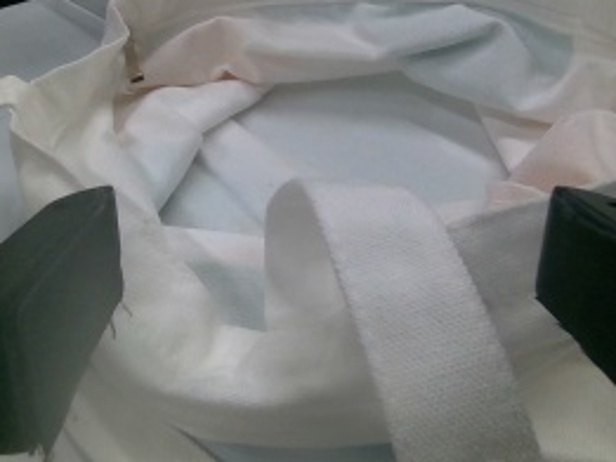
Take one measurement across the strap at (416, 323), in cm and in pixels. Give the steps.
Physical span: about 2.2 cm
Edges: (362, 343), (482, 301)
Span in pixels = sqrt((482 - 362)^2 + (343 - 301)^2) = 127 px
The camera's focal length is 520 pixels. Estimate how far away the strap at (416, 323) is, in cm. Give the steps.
Distance = focal length * physical span / span in pixels = 520 * 2.2 / 127 = 9.0 cm
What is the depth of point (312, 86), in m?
0.319
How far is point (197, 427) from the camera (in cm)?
13.5
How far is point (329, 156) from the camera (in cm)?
26.6
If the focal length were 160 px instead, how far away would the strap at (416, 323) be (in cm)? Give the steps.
Distance = focal length * physical span / span in pixels = 160 * 2.2 / 127 = 2.8 cm
